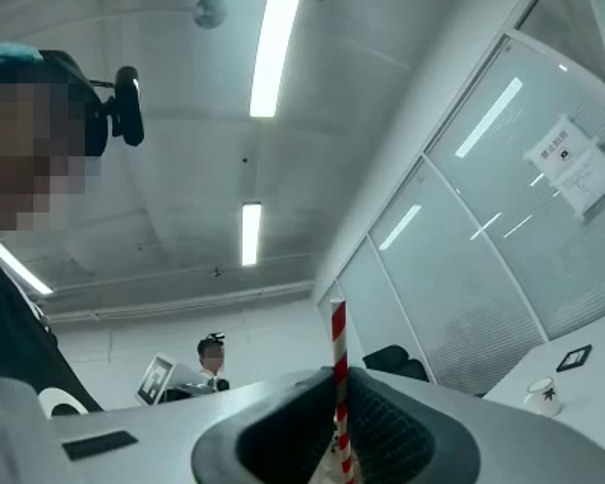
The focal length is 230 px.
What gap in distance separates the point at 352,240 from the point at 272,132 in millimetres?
1632

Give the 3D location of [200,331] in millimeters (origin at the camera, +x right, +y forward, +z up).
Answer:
(-1826, 3797, -1545)

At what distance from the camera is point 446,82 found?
1364mm

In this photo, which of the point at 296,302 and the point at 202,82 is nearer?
the point at 202,82

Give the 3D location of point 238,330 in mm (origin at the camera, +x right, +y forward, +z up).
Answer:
(-1156, 3892, -1538)

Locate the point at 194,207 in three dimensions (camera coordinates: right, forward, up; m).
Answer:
(-1.640, 3.400, 0.533)

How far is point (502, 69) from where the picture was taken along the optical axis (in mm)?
941

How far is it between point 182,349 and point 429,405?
4450mm

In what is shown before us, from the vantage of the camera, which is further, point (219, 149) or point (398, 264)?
point (219, 149)

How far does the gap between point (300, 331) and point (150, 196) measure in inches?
127.80

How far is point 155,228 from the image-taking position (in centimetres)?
349.8

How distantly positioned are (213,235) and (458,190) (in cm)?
364.6

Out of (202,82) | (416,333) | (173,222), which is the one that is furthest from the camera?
(173,222)

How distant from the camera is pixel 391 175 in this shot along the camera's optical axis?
207.3 cm

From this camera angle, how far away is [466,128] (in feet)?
4.236

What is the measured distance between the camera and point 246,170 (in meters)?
3.120

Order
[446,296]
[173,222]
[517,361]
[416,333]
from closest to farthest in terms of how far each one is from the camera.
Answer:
[517,361] → [446,296] → [416,333] → [173,222]

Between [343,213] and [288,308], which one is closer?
[343,213]

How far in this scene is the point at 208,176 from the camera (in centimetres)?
308.0

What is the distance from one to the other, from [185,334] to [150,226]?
1.900 metres

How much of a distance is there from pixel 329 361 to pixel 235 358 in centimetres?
159.2

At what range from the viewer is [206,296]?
3.806 meters

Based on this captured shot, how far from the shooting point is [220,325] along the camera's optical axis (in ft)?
12.846
